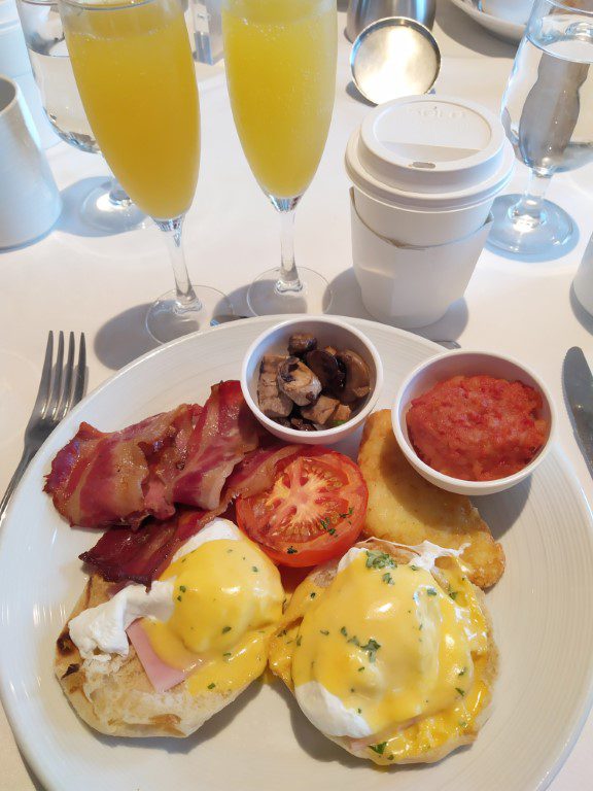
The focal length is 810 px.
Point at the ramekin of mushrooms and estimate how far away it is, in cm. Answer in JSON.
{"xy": [312, 379], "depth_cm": 39.5}
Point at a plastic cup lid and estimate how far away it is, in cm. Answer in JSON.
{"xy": [430, 151], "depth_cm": 40.2}
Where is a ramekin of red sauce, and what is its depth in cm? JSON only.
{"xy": [473, 420], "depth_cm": 37.0}
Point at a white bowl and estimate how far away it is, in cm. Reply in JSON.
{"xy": [467, 368], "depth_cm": 39.9}
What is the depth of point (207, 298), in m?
0.51
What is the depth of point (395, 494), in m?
0.39
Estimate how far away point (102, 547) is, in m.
0.38
